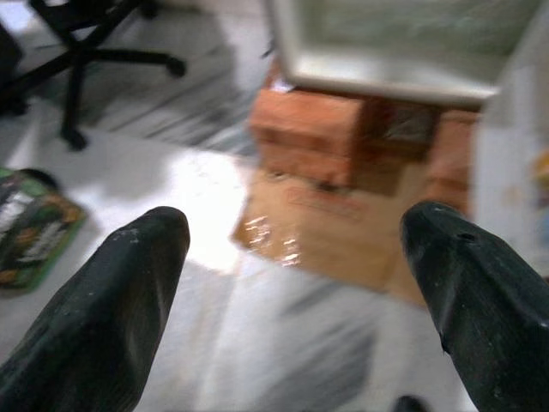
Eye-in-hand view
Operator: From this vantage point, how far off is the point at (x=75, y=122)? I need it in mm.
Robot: 947
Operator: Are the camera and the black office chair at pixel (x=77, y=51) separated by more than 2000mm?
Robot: No.
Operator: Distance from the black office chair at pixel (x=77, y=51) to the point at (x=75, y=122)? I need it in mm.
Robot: 217
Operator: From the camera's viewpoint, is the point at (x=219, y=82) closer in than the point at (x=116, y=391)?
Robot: No.
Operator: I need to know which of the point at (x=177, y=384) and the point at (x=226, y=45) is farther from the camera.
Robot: point at (x=226, y=45)
